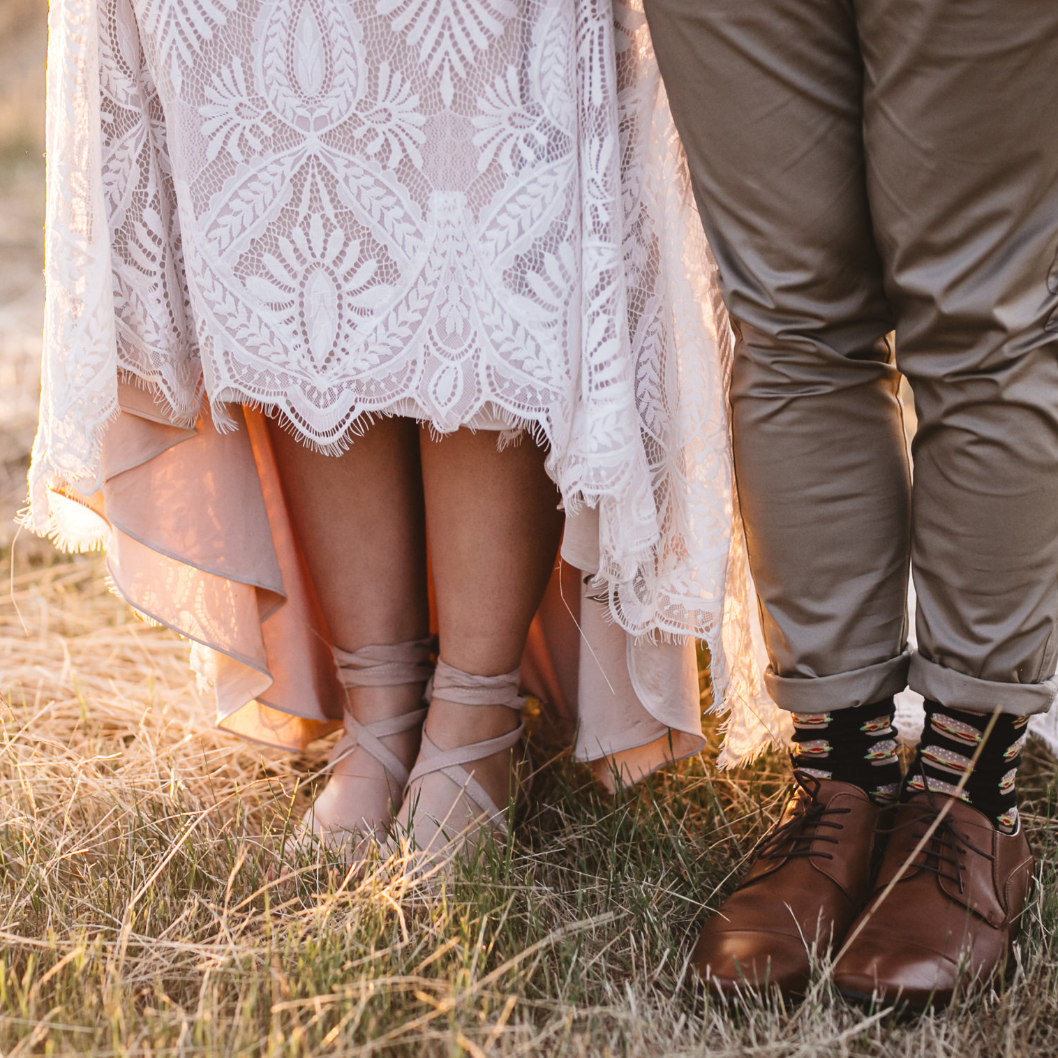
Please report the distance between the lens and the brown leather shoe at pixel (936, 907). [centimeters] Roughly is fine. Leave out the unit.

111

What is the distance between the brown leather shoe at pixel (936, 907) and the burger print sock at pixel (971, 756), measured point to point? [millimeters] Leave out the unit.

118

